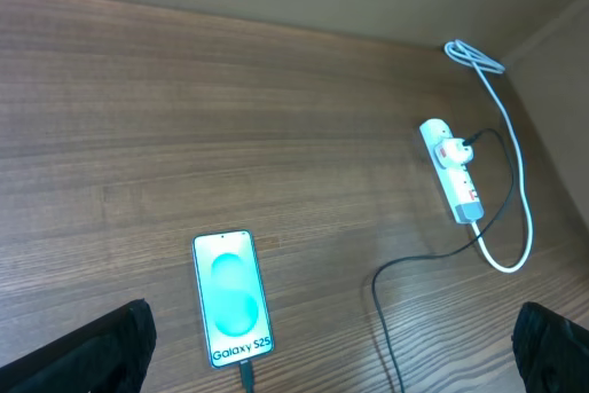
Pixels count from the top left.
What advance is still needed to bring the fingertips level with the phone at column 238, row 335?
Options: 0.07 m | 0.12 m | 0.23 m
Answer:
0.23 m
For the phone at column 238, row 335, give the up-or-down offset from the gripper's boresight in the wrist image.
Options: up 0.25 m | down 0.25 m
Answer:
down 0.25 m
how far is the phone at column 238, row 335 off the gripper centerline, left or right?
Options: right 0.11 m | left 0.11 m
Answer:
left 0.11 m
